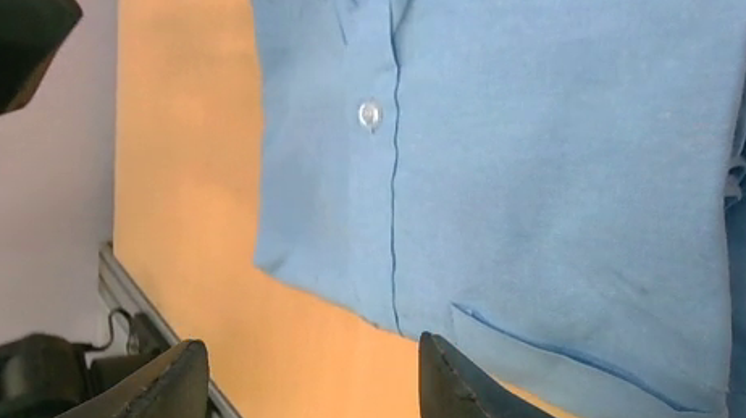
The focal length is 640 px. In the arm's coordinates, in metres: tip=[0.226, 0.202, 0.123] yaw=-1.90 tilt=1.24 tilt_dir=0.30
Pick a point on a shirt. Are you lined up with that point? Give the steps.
Shirt: at (541, 120)
Going straight down, the gripper lands at: (523, 333)
Gap right in the picture ≈ 0.013 m
Gap up in the picture ≈ 0.058 m
Picture right, in the arm's axes = (cos(yaw), sin(yaw)) = (cos(-1.90), sin(-1.90)) = (-0.323, -0.946)
Picture up, in the arm's axes = (-sin(yaw), cos(yaw)) = (0.946, -0.323)
Move = gap right * picture right + gap up * picture up = 0.013 * (-0.323, -0.946) + 0.058 * (0.946, -0.323) = (0.051, -0.031) m
New position = tip + move = (0.226, 0.202) + (0.051, -0.031) = (0.277, 0.171) m
Length of the move = sqrt(0.051^2 + (-0.031)^2) = 0.060 m
Lined up (within 0.02 m)? 0.060 >= 0.02, so no
